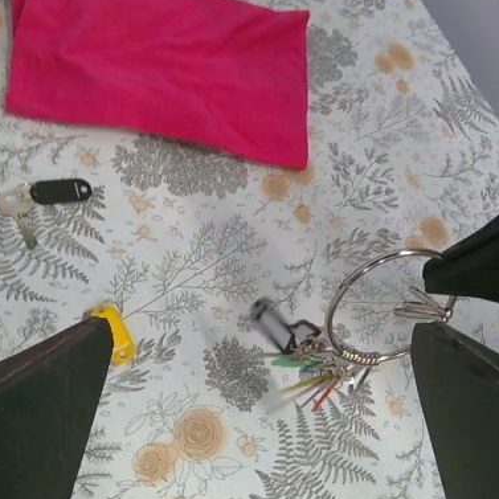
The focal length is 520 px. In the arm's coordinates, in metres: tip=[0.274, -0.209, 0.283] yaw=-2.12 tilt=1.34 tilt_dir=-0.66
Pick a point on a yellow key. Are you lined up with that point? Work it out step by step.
Yellow key: pixel (123, 344)
Going straight down, the gripper lands at: (102, 434)
Error right in the picture ≈ 0.007 m
Error up in the picture ≈ 0.067 m
Picture right, in the arm's axes = (cos(yaw), sin(yaw)) = (cos(-2.12), sin(-2.12)) = (-0.522, -0.853)
Picture up, in the arm's axes = (-sin(yaw), cos(yaw)) = (0.853, -0.522)
Move = error right * picture right + error up * picture up = 0.007 * (-0.522, -0.853) + 0.067 * (0.853, -0.522) = (0.053, -0.041) m
Target = tip + move = (0.274, -0.209) + (0.053, -0.041) = (0.327, -0.250) m
Length of the move = sqrt(0.053^2 + (-0.041)^2) = 0.067 m
Lined up (within 0.02 m)? 0.067 >= 0.02, so no
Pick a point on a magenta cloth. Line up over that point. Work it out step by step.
Magenta cloth: pixel (123, 44)
Going straight down, the gripper lands at: (102, 434)
Error right in the picture ≈ -0.033 m, ignoring height (the point only appears right of the landing spot because of the viewpoint)
Error up in the picture ≈ 0.345 m
Picture right, in the arm's axes = (cos(yaw), sin(yaw)) = (cos(-2.12), sin(-2.12)) = (-0.522, -0.853)
Picture up, in the arm's axes = (-sin(yaw), cos(yaw)) = (0.853, -0.522)
Move = error right * picture right + error up * picture up = -0.033 * (-0.522, -0.853) + 0.345 * (0.853, -0.522) = (0.312, -0.152) m
Target = tip + move = (0.274, -0.209) + (0.312, -0.152) = (0.586, -0.361) m
Length of the move = sqrt(0.312^2 + (-0.152)^2) = 0.347 m
Lined up to begin with (within 0.02 m)? 0.347 >= 0.02, so no
